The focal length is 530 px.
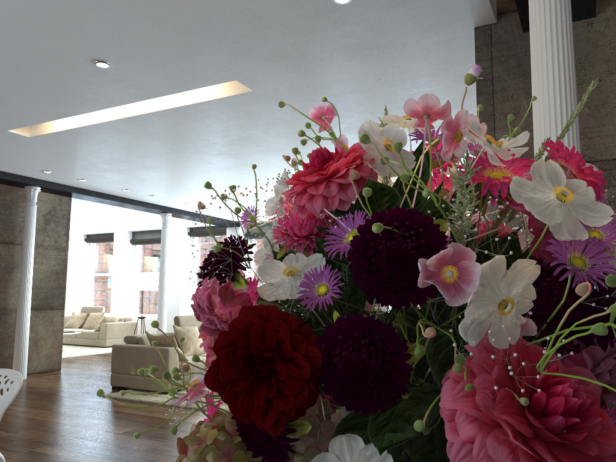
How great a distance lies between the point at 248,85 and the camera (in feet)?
14.6

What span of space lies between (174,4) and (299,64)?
3.65 ft

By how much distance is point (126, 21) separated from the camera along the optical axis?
3.43 metres

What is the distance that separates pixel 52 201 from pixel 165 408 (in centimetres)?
461

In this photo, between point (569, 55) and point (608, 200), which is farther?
point (608, 200)

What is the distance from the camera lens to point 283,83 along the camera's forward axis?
174 inches

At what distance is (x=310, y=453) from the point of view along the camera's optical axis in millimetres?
507

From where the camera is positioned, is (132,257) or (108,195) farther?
(132,257)

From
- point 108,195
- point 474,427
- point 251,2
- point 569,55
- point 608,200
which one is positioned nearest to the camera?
point 474,427

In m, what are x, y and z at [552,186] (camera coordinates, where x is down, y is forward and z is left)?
(-0.03, 0.38, -0.18)

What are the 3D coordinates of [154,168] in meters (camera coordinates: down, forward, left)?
(-0.87, 7.38, 2.13)

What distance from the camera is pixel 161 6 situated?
10.6 ft

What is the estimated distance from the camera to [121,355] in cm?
707

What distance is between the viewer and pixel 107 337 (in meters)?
12.5

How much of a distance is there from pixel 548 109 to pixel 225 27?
2237mm

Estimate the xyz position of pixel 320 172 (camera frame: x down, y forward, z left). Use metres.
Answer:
(-0.05, 0.49, -0.01)

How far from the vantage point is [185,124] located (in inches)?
216

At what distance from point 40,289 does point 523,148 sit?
30.3 feet

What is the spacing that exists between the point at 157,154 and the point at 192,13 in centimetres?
358

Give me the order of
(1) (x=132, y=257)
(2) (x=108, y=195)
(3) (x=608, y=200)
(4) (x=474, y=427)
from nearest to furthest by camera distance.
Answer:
(4) (x=474, y=427)
(3) (x=608, y=200)
(2) (x=108, y=195)
(1) (x=132, y=257)

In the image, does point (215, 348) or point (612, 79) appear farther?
point (612, 79)

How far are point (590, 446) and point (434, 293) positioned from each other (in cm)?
14

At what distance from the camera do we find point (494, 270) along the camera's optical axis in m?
0.36
